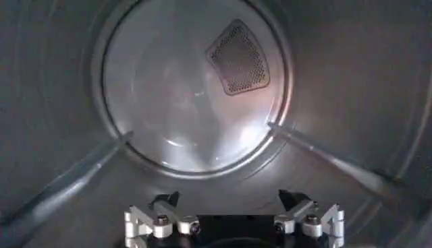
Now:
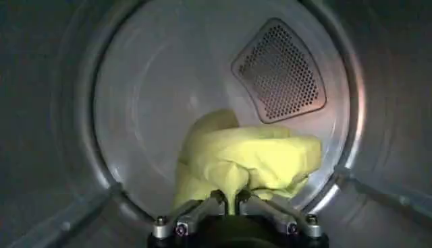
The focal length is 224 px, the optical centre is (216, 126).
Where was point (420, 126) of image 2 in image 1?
[315, 99]
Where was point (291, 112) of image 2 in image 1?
[246, 88]
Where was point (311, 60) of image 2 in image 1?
[261, 52]
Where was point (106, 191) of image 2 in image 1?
[116, 140]
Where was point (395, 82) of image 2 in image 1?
[306, 72]
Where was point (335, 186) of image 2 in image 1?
[271, 137]
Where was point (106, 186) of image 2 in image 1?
[116, 137]
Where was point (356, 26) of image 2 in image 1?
[288, 32]
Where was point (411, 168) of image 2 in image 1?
[308, 124]
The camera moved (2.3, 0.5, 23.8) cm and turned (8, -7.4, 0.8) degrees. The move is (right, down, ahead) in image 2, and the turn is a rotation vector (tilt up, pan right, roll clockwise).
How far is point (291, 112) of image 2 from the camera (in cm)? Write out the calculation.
Same point in image 1: (246, 88)
Lens distortion: small
Without the rotation = (246, 88) rotated by (-8, 7.4, -0.8) degrees = (275, 118)
Shift in x = 275 - 291 = -16 px
Pixels from centre = 275 - 216 = 59 px
Depth = (focal length * move right - pixels from centre * move ahead) / shift = (224 * 2.3 - 59 * 23.8) / (-16) = (515.2 - 1404.2) / (-16) = -889 / (-16) = 55.6 cm
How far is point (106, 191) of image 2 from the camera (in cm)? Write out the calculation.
Same point in image 1: (116, 140)
Lens distortion: small
Without the rotation = (116, 140) rotated by (-8, 7.4, -0.8) degrees = (148, 172)
Shift in x = 148 - 106 = 42 px
Pixels from centre = 148 - 216 = -68 px
Depth = (focal length * move right - pixels from centre * move ahead) / shift = (224 * 2.3 - (-68) * 23.8) / 42 = (515.2 - (-1618.4)) / 42 = 2133.6 / 42 = 50.8 cm
